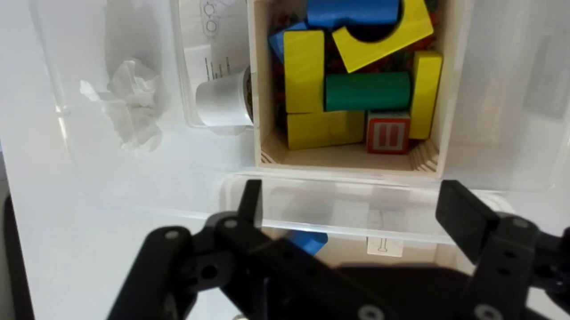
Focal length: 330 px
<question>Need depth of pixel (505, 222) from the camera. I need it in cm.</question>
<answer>11.8 cm.</answer>
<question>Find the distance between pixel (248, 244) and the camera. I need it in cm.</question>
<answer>10.2 cm.</answer>
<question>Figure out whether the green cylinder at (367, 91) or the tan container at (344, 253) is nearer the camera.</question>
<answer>The green cylinder.</answer>
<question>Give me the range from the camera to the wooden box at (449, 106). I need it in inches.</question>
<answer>8.2 in.</answer>
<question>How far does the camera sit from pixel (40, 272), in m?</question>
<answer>0.442 m.</answer>
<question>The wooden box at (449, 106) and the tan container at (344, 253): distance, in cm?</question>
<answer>19.4 cm.</answer>
